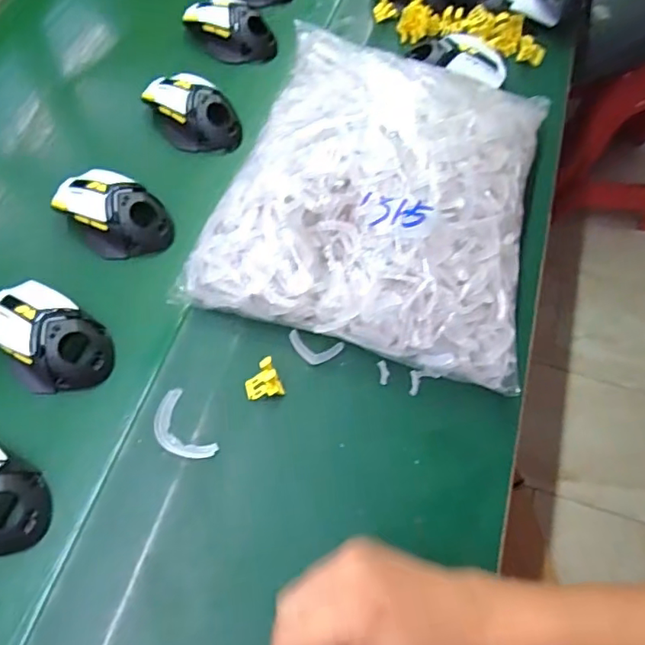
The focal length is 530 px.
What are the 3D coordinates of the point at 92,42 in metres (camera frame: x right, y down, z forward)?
(-0.317, -0.386, 0.733)

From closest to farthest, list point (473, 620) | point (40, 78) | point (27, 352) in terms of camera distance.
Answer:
point (473, 620)
point (27, 352)
point (40, 78)

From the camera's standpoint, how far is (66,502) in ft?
1.48

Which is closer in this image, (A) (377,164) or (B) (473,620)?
(B) (473,620)

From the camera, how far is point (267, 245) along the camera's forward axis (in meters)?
0.44

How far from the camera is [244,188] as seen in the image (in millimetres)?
466

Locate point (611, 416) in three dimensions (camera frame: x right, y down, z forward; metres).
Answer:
(0.630, 0.205, 1.158)

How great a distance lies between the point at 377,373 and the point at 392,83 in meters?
0.27

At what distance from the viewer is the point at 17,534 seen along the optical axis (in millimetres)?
378

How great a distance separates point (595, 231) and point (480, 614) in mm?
1315

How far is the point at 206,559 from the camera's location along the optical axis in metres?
0.39

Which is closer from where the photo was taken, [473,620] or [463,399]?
[473,620]

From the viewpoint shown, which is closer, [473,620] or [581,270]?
[473,620]

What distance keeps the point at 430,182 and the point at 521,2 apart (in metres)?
0.40

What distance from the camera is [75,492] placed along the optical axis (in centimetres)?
45.8

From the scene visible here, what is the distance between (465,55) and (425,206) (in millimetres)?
280

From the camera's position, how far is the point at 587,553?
39.35 inches

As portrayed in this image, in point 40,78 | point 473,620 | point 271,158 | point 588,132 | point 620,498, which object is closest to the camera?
point 473,620

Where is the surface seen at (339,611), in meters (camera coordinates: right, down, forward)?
(0.010, 0.163, 0.300)

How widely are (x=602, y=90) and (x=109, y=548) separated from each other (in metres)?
1.38

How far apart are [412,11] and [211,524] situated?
0.63 m

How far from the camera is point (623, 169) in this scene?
1699 mm

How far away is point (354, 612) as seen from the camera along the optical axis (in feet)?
0.97
